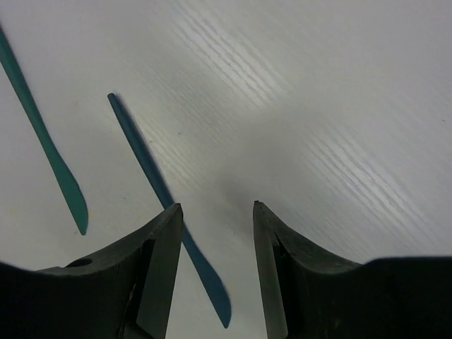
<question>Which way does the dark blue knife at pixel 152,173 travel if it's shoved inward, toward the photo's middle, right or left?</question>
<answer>Right.</answer>
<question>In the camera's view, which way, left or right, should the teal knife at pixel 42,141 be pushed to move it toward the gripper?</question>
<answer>Right.</answer>
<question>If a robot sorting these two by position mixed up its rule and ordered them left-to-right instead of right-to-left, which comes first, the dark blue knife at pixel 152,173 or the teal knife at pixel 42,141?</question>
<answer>The teal knife.</answer>
